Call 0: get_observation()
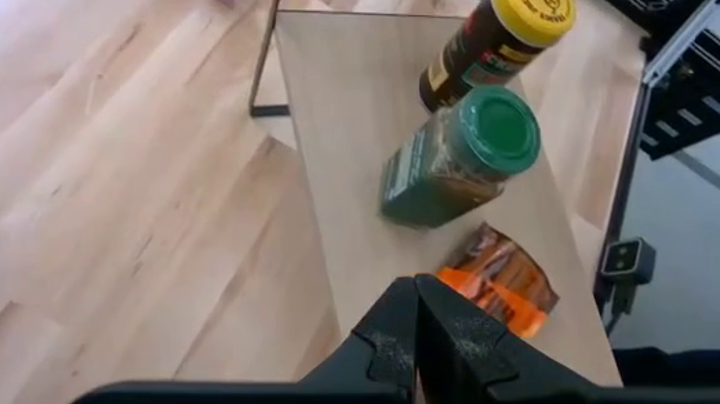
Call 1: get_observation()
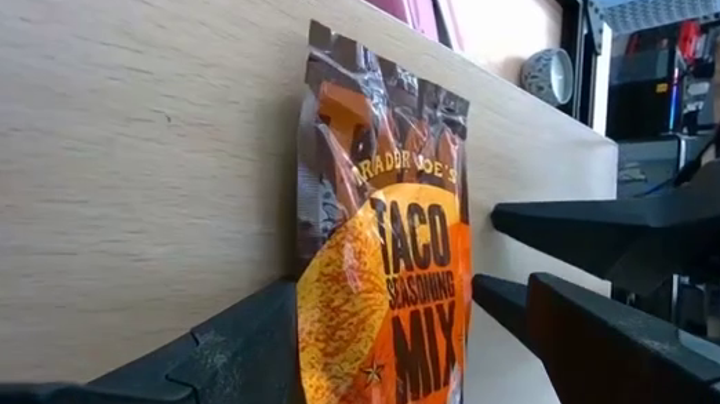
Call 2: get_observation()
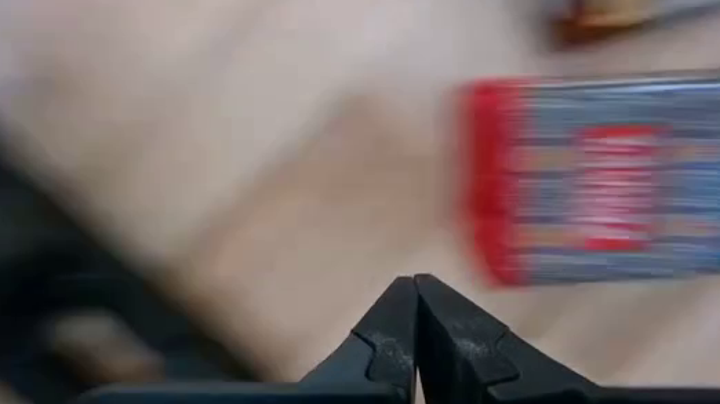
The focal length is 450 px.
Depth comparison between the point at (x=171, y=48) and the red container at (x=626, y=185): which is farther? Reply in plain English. Ranking the point at (x=171, y=48) and the red container at (x=626, y=185) by depth, the farther comes out as the point at (x=171, y=48).
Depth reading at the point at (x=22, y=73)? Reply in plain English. The camera sees the point at (x=22, y=73) at a depth of 16.9 centimetres.
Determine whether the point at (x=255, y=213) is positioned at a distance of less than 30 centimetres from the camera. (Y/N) Y
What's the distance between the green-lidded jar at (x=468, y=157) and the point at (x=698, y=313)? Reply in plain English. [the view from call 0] As the crow flies, the green-lidded jar at (x=468, y=157) to the point at (x=698, y=313) is 217.7 centimetres.
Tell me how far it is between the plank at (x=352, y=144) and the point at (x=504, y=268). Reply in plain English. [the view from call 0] The plank at (x=352, y=144) and the point at (x=504, y=268) sit about 12.6 centimetres from each other.
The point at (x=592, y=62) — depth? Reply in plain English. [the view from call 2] The distance from the camera to the point at (x=592, y=62) is 16.4 centimetres.
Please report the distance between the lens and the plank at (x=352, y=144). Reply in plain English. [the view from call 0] Measured from the camera, the plank at (x=352, y=144) is 30.1 centimetres away.
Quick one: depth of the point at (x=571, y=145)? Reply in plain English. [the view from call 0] From where the picture was taken, the point at (x=571, y=145) is about 57.5 centimetres away.
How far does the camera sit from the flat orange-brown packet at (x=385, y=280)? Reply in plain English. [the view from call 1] The depth of the flat orange-brown packet at (x=385, y=280) is 11.4 centimetres.
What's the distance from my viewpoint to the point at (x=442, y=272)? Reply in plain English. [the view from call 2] The point at (x=442, y=272) appears at a camera distance of 18.3 centimetres.
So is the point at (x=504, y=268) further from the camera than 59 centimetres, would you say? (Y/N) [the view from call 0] N
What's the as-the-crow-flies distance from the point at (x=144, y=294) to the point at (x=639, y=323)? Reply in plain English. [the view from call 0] The 3D distance between the point at (x=144, y=294) and the point at (x=639, y=323) comes to 190.8 centimetres.
